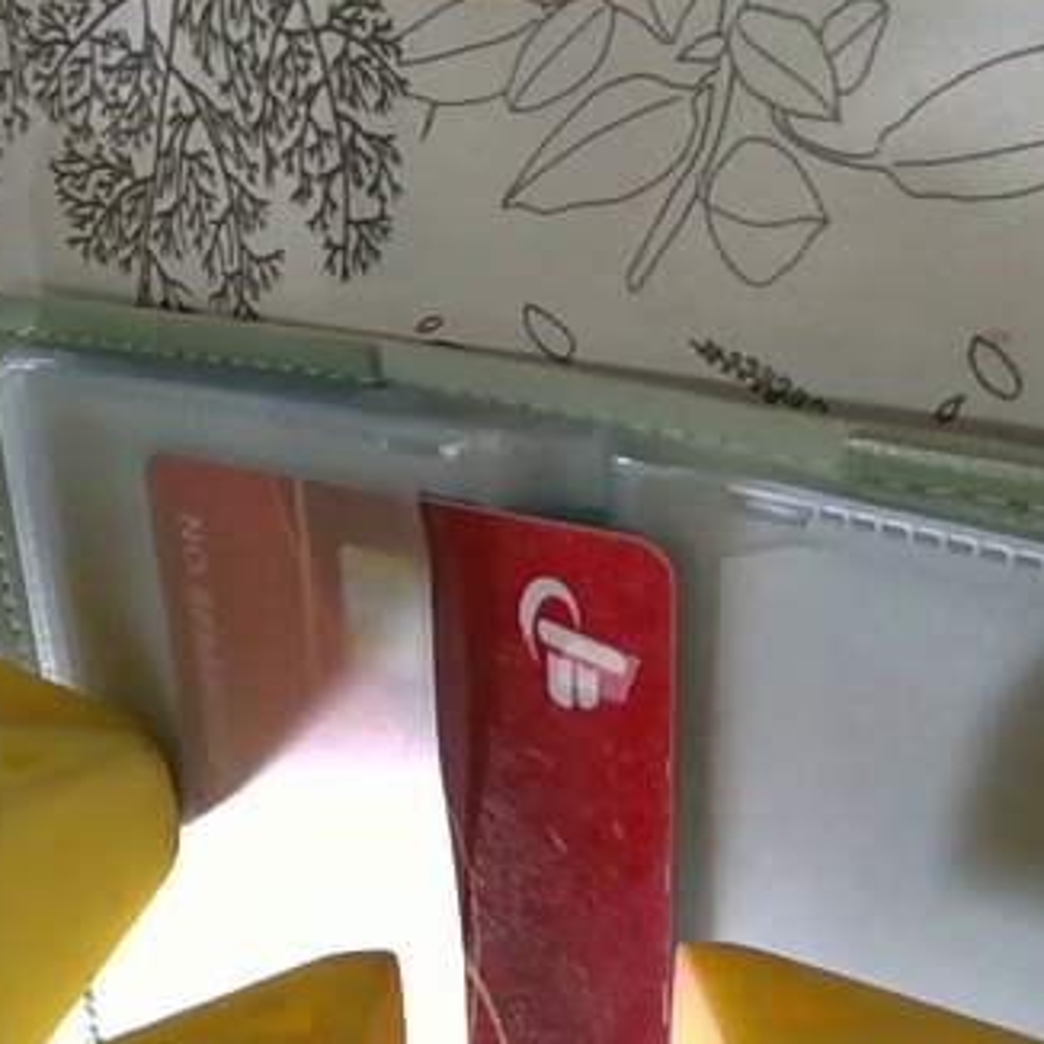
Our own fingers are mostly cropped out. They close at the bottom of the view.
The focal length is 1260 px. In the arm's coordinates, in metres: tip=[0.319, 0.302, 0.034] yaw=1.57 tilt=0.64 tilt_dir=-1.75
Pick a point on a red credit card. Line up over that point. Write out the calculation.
Red credit card: at (549, 610)
Spot straight below the gripper: (629, 920)
Offset right in the image ≈ -0.007 m
Offset up in the image ≈ 0.026 m
Image right, in the arm's axes = (cos(yaw), sin(yaw)) = (cos(1.57), sin(1.57)) = (0.001, 1.000)
Image up, in the arm's axes = (-sin(yaw), cos(yaw)) = (-1.000, 0.001)
Move = offset right × image right + offset up × image up = -0.007 × (0.001, 1.000) + 0.026 × (-1.000, 0.001) = (-0.026, -0.007) m
Target = tip + move = (0.319, 0.302) + (-0.026, -0.007) = (0.293, 0.295) m
Distance to move = √((-0.026)² + (-0.007)²) = 0.027 m
Lined up before moving (within 0.02 m)? 0.027 ≥ 0.02, so no
